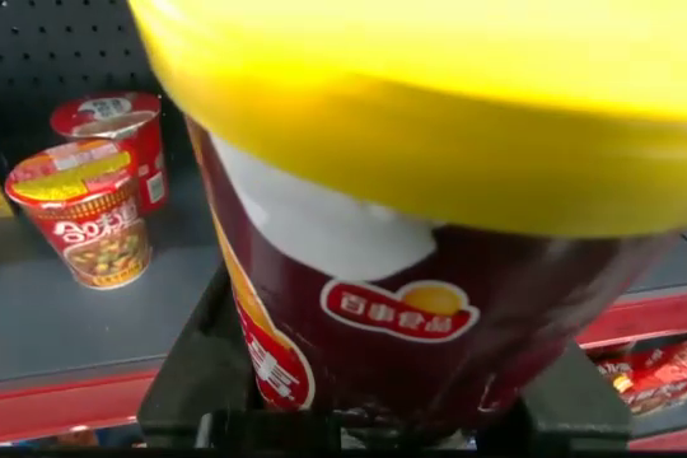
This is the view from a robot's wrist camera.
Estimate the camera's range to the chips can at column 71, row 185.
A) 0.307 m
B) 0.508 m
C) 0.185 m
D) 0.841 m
A) 0.307 m

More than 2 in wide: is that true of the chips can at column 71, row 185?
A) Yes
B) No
A) Yes

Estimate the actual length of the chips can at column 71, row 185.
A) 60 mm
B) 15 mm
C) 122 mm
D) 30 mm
C) 122 mm

